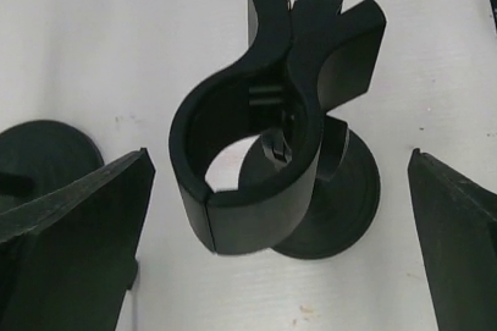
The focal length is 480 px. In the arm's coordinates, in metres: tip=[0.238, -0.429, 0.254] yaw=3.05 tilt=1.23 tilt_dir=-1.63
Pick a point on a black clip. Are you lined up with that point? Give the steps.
Black clip: pixel (309, 60)
Going straight down, the gripper lands at: (319, 233)
Offset right in the image ≈ 0.010 m (measured parallel to the ground, though from here the point appears left of the landing spot)
Offset up in the image ≈ 0.034 m
Image right, in the arm's axes = (cos(yaw), sin(yaw)) = (cos(3.05), sin(3.05)) = (-0.996, 0.091)
Image up, in the arm's axes = (-sin(yaw), cos(yaw)) = (-0.091, -0.996)
Move = offset right * image right + offset up * image up = 0.010 * (-0.996, 0.091) + 0.034 * (-0.091, -0.996) = (-0.013, -0.033) m
New position = tip + move = (0.238, -0.429) + (-0.013, -0.033) = (0.225, -0.462) m
Length of the move = sqrt((-0.013)^2 + (-0.033)^2) = 0.035 m
Lined up (within 0.02 m)? 0.035 >= 0.02, so no
